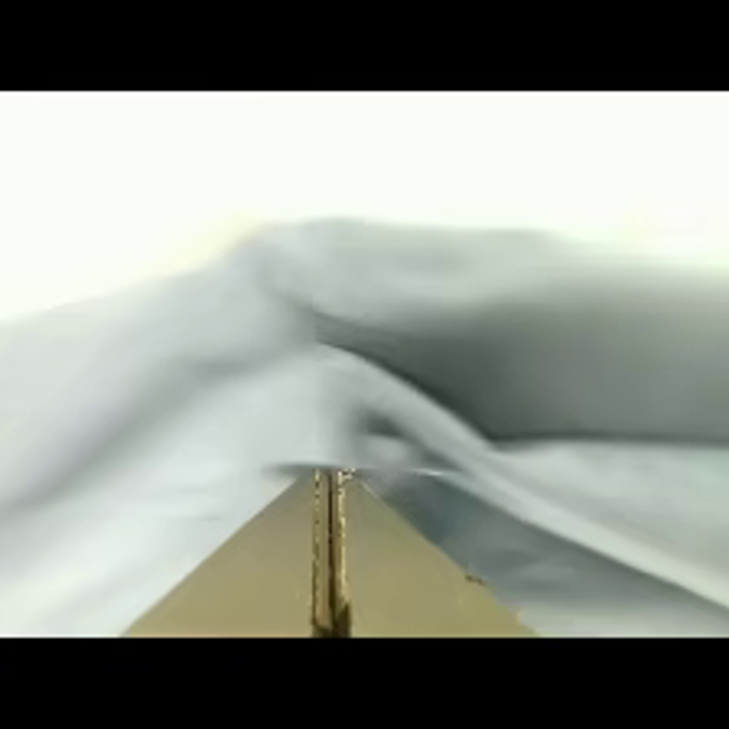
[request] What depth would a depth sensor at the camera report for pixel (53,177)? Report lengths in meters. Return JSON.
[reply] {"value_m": 0.194}
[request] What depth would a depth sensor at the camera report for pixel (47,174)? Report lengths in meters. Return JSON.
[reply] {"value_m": 0.193}
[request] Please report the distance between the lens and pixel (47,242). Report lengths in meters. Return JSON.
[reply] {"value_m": 0.198}
